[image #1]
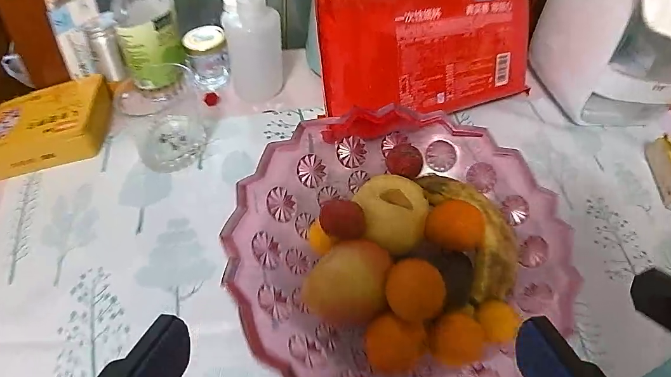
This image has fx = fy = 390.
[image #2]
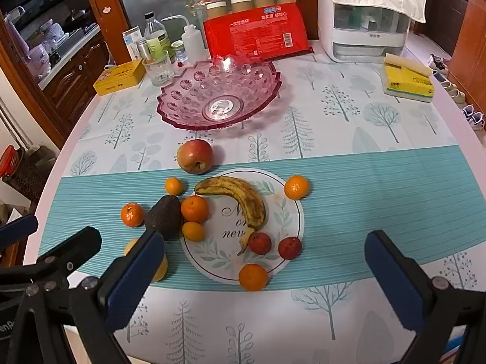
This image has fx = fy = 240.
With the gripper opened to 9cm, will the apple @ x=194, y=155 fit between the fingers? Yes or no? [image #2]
yes
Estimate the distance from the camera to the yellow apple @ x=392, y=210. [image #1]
30.0cm
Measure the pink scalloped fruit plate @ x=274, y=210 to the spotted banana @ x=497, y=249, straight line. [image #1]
18.2cm
